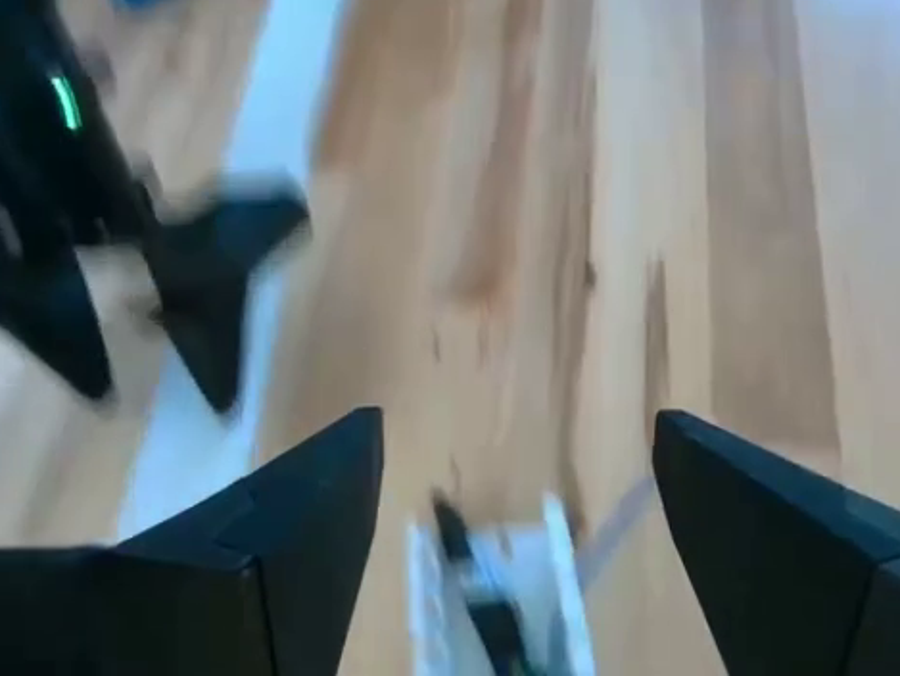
* **distance from fingertips to the white strip at <196, 452>:** 221 mm
